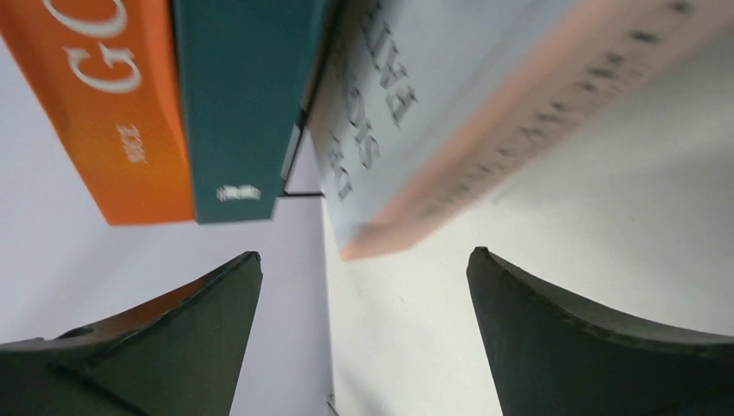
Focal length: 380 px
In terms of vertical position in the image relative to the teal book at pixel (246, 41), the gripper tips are further down.
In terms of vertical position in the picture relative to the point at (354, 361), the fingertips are further up.
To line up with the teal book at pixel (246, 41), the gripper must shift left.
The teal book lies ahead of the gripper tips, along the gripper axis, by 1in.
